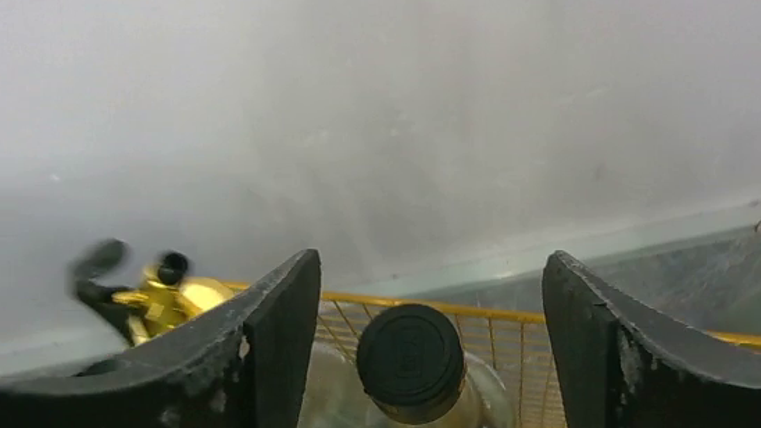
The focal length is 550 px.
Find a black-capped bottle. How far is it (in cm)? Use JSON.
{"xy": [410, 359], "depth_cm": 15.6}
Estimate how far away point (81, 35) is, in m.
0.277
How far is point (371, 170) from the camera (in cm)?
39.4
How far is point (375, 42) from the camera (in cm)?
30.8
